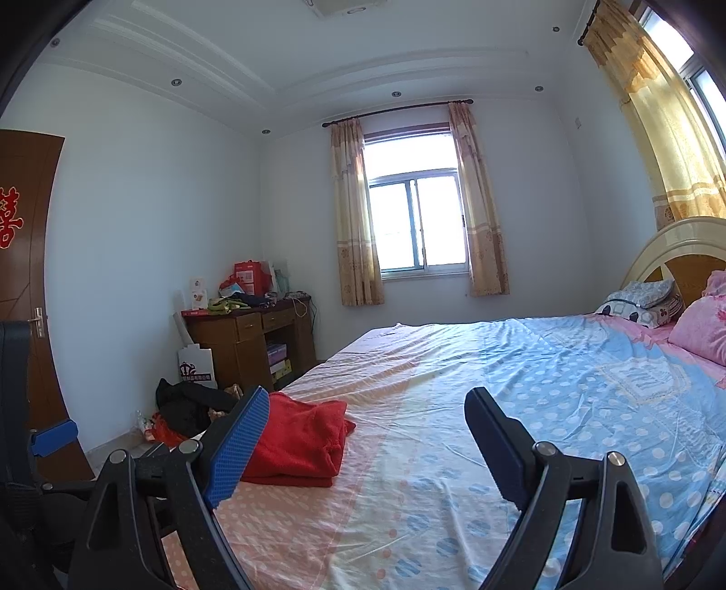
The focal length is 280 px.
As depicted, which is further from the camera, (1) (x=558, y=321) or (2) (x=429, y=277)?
(2) (x=429, y=277)

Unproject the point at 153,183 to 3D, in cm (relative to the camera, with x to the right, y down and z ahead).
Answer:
(-164.6, -100.9, 153.1)

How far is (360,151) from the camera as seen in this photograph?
96.78 inches

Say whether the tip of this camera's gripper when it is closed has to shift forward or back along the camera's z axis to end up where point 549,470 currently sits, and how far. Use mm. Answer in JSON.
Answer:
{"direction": "back", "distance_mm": 64}

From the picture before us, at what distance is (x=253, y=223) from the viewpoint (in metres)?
2.78

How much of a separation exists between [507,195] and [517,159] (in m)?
0.41

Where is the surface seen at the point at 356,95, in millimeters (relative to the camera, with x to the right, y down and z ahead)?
(-87, -2135, 2131)

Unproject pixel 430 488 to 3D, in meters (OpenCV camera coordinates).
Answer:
(0.098, 0.261, 0.350)

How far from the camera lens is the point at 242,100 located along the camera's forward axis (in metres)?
1.89

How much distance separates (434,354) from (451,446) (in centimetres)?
62.8

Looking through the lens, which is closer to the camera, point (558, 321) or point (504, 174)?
point (558, 321)

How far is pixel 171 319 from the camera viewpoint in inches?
69.98

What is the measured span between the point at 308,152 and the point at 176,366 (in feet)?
8.17

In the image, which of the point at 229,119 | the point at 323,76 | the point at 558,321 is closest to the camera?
the point at 558,321

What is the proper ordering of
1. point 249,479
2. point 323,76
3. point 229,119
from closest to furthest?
point 249,479 < point 323,76 < point 229,119

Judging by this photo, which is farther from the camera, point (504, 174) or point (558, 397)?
point (504, 174)

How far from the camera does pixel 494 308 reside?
7.583ft

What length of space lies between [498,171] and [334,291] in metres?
1.99

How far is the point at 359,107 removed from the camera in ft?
7.71

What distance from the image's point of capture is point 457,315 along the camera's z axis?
243.7 cm

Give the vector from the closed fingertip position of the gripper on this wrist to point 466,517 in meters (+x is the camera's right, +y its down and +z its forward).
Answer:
(0.133, 0.235, 0.151)

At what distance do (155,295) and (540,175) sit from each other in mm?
3407

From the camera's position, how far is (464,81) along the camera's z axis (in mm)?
1851

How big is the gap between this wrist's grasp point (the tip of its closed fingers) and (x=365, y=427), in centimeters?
48.4

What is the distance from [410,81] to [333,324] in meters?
2.55

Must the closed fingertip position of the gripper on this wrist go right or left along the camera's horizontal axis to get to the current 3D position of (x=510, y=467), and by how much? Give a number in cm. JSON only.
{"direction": "right", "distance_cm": 5.0}

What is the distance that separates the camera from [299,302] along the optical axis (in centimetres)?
257.6
